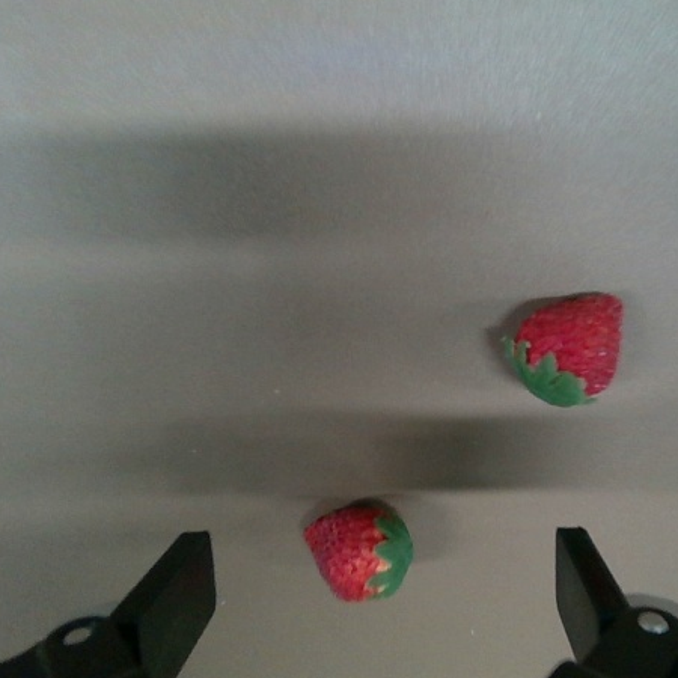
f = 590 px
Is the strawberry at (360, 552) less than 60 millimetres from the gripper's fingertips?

Yes

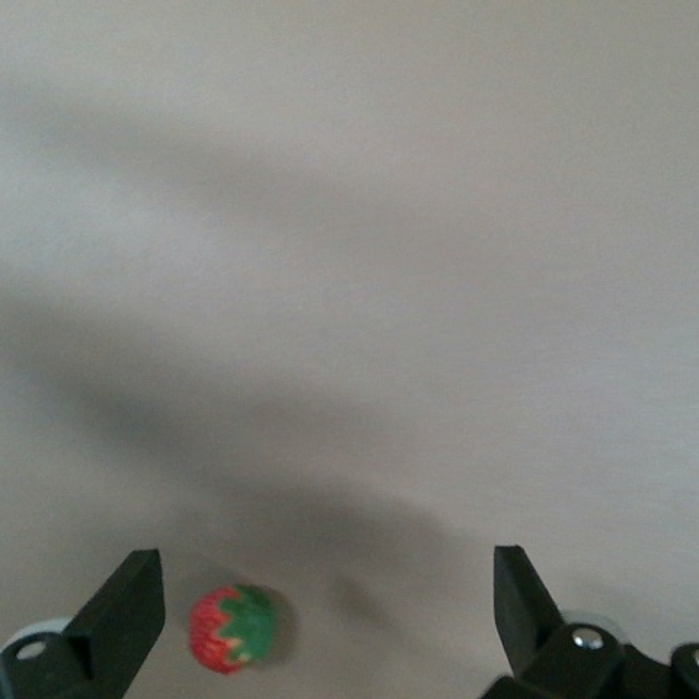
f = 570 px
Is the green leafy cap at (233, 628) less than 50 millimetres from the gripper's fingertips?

No

